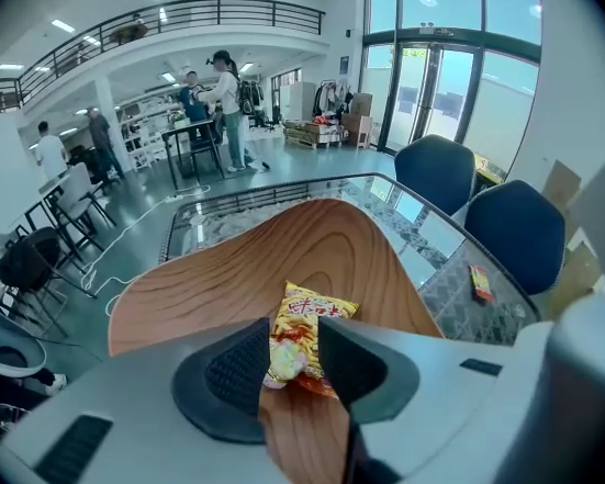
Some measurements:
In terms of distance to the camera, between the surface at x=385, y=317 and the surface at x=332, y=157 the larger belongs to the surface at x=332, y=157.
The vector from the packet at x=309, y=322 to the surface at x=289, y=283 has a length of 4.5cm.
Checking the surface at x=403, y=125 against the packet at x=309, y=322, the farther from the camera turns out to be the surface at x=403, y=125.
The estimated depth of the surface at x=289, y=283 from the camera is 16.4cm.
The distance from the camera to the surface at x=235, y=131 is 170.5cm.
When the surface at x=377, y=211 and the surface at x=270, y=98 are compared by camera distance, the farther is the surface at x=270, y=98.
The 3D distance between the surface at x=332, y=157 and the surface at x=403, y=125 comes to 173.3cm.
